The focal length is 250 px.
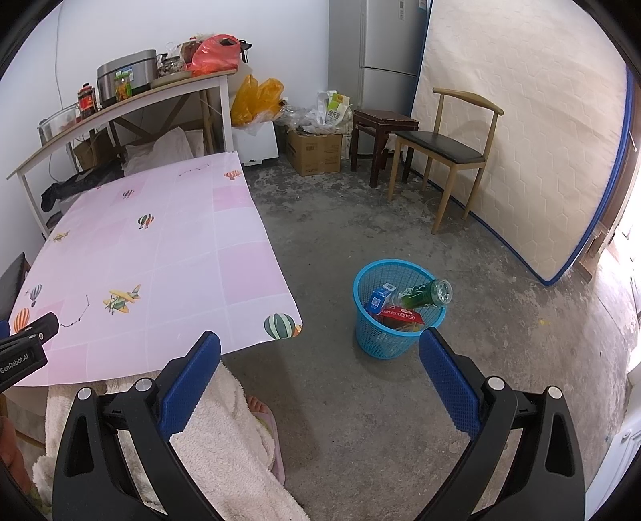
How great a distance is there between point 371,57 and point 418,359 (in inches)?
70.86

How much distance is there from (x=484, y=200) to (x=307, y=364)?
1279 mm

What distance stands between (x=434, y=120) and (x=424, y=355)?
68.77 inches

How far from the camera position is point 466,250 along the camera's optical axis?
1044 mm

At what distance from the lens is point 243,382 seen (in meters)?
0.624

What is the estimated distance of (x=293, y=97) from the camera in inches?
71.23

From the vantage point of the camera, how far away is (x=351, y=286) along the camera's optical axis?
2.912ft

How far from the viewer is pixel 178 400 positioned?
6.4 cm

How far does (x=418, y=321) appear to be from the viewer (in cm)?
57.6

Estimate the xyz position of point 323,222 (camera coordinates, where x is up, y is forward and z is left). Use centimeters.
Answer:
(20.5, 117.1, -2.7)

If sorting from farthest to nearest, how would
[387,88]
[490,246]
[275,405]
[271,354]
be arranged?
[387,88] > [490,246] > [271,354] > [275,405]

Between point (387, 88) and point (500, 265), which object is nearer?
point (500, 265)

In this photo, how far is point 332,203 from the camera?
1291mm

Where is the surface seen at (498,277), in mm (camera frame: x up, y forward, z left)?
(-58, 919, -843)

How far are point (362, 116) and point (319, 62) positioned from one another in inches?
39.02

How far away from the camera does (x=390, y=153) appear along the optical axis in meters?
1.681

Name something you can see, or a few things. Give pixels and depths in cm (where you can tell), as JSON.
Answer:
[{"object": "red wrapper", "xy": [402, 318], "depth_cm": 56.9}, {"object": "mattress", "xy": [520, 132]}, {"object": "blue mesh trash basket", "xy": [376, 341]}, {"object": "green bottle", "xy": [426, 295], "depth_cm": 56.1}, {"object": "small blue carton", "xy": [378, 299], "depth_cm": 54.7}]

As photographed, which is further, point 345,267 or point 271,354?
point 345,267
